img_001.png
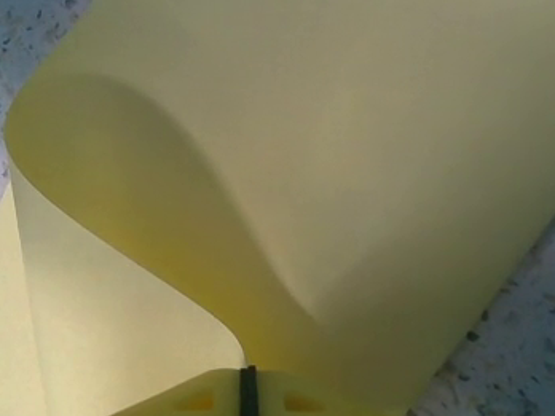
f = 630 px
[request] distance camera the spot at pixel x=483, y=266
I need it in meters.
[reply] 0.097 m
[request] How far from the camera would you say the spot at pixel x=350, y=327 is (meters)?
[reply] 0.106 m
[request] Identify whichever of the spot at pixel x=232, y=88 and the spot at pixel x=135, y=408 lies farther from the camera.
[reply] the spot at pixel x=232, y=88
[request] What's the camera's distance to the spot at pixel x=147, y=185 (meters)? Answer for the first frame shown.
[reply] 0.122 m
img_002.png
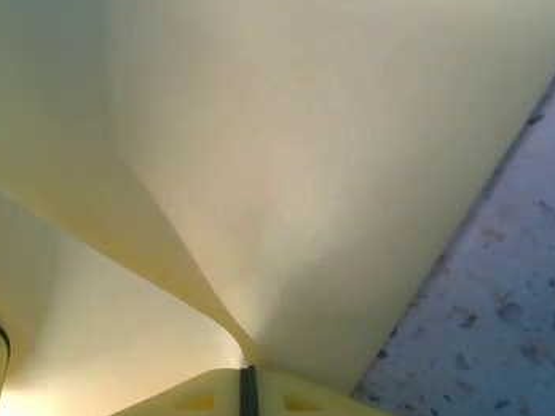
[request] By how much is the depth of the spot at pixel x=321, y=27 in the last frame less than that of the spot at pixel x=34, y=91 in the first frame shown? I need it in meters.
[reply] 0.047 m
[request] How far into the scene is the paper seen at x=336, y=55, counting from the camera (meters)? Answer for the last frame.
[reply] 0.086 m
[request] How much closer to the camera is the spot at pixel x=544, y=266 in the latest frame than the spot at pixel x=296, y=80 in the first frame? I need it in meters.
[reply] 0.026 m
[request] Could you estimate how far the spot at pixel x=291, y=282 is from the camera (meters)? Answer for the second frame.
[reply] 0.093 m
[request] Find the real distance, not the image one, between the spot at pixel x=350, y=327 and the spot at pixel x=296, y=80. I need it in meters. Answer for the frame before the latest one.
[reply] 0.043 m
